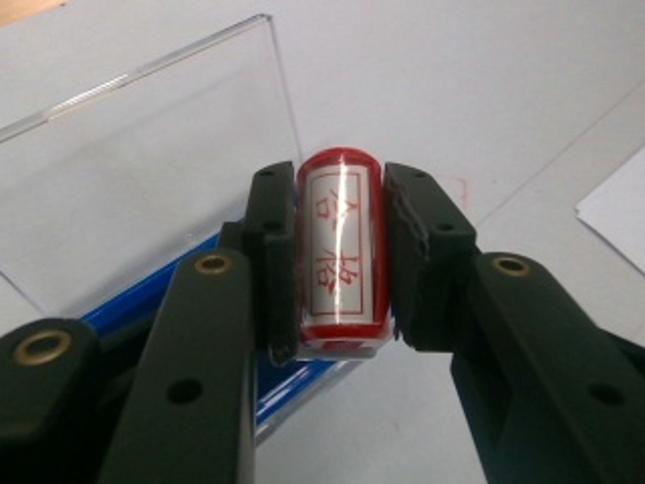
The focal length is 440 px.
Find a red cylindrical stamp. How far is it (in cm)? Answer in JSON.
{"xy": [339, 176], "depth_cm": 10.6}
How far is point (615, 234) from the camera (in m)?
0.242
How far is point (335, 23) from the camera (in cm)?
30.8
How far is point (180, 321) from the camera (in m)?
0.065
